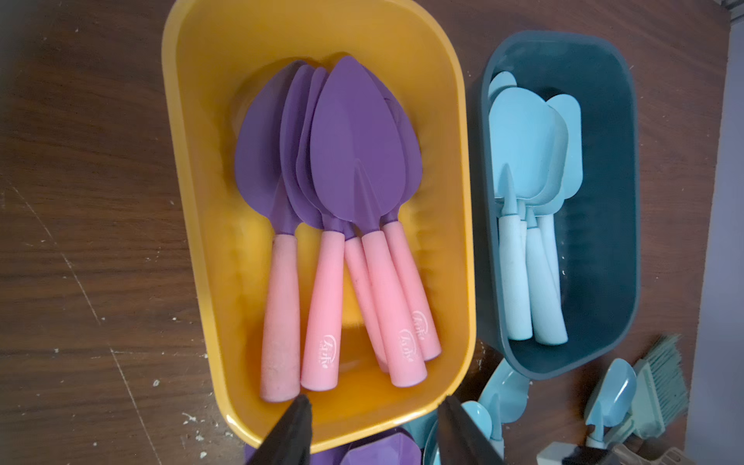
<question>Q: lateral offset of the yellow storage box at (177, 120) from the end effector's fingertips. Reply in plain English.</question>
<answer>Lining my fingers up with the yellow storage box at (177, 120) takes a sideways move of 3.6 inches to the left.</answer>
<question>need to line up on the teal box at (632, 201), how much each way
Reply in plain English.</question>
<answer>Before approaching the teal box at (632, 201), the arm must first move 10.0 inches to the right and 0.3 inches up.</answer>
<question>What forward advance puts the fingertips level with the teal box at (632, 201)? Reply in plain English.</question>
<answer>Projected onto the approach axis, the distance from the fingertips to the teal box at (632, 201) comes to 7.2 inches.</answer>
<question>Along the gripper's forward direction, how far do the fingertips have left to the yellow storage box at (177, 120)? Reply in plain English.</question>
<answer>The remaining forward travel before the fingers are even with the yellow storage box at (177, 120) is 2.9 inches.</answer>
